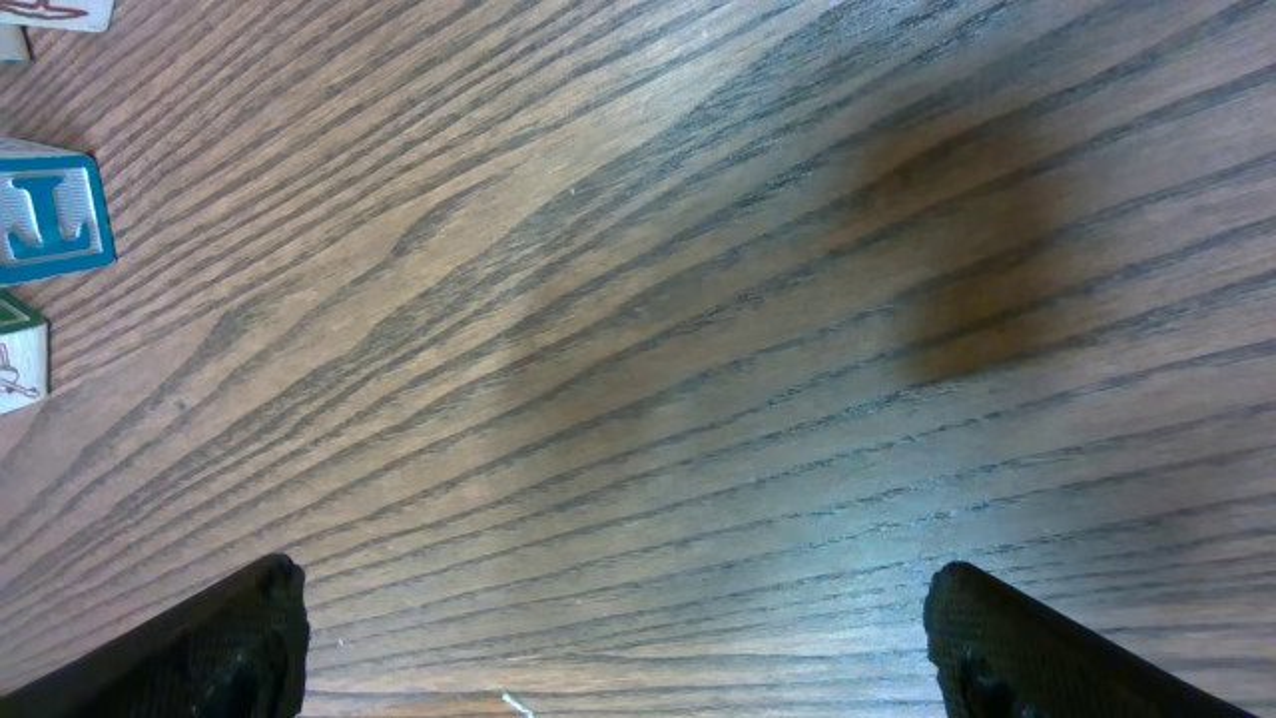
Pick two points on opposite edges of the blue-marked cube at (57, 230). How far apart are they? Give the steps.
Actual size ≈ 3.1 cm
Opposite edges: (57, 150), (57, 274)
Size in pixels = 274 − 150 = 124 px
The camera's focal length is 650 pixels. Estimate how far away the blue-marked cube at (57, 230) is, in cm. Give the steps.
Depth = focal length × actual size ÷ size in pixels = 650 × 3.1 ÷ 124 = 16.2 cm
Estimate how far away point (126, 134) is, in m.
0.16
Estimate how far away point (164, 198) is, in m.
0.17
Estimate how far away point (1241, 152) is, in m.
0.09
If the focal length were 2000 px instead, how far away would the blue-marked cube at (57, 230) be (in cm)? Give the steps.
Depth = focal length × actual size ÷ size in pixels = 2000 × 3.1 ÷ 124 = 50.0 cm
